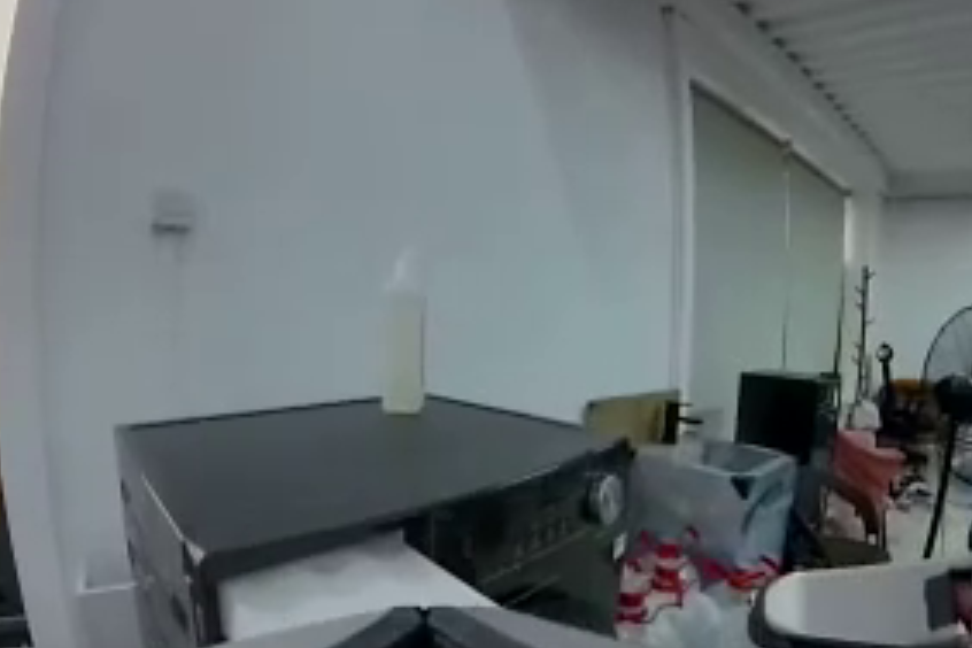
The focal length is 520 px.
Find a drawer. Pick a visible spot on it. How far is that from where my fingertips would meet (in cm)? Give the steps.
Where the fingertips would meet: pixel (467, 605), depth ≈ 11.0 cm
Drawer: pixel (318, 594), depth ≈ 37.1 cm
Ahead = object depth - fingertip depth = 37.1 - 11.0 = 26.1 cm
Right of the fingertips ≈ -9.3 cm
Down from the fingertips ≈ 12.0 cm
Straight-line distance = √(ahead² + right² + down²) = √(26.1² + (-9.3)² + 12.0²) = 30.2 cm
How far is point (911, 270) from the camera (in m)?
4.19
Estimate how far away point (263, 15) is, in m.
1.07
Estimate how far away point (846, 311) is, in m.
4.00
